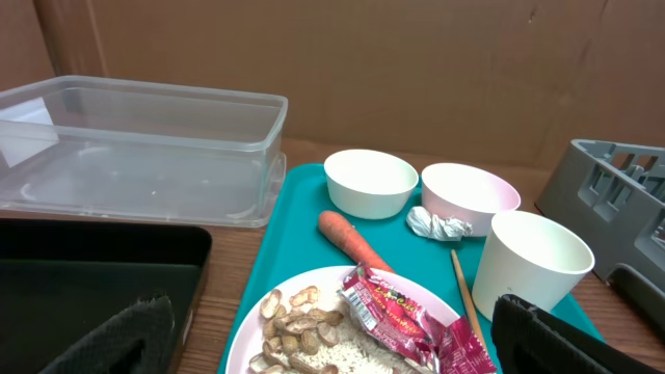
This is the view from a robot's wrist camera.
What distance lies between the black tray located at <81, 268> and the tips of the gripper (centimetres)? Distance from the claw tips to the black tray located at <81, 268> is estimated at 31.3 cm.
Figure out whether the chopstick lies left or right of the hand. The chopstick lies to the gripper's right.
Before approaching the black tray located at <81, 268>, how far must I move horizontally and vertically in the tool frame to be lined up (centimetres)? The sideways and vertical offset from the gripper's axis to the black tray located at <81, 268> is 22.9 cm left and 12.8 cm down.
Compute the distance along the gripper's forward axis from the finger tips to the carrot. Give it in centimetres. Counting only the direction the gripper points, the carrot is ahead of the jaw tips by 23.0 cm.
